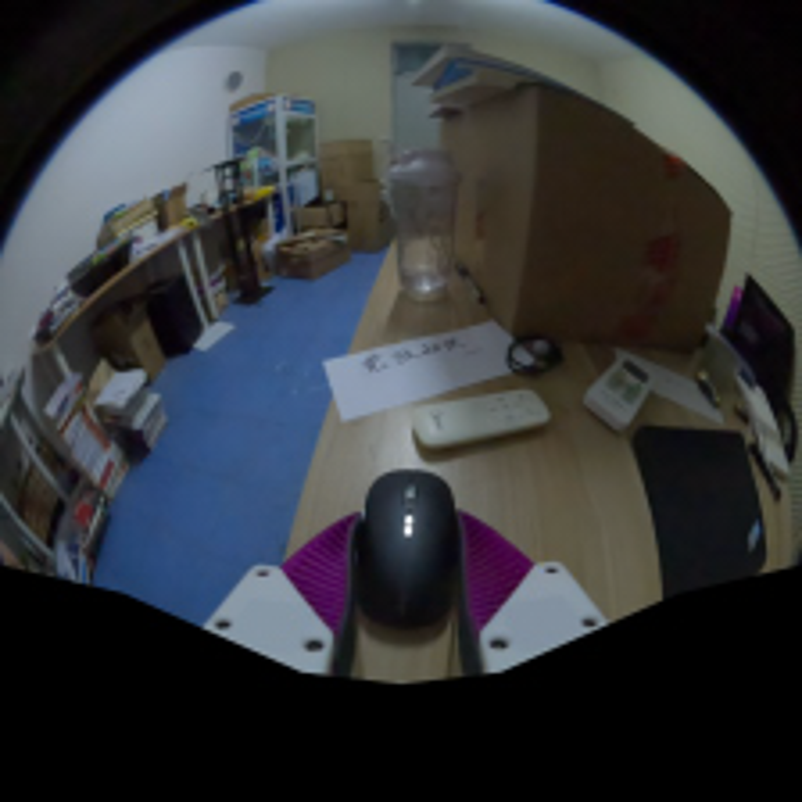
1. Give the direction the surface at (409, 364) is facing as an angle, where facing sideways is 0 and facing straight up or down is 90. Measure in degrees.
89 degrees
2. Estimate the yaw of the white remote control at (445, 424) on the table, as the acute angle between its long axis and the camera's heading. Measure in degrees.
79 degrees
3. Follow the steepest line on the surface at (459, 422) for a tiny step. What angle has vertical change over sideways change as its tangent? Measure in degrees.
2 degrees
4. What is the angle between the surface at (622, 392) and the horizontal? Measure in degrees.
1 degree
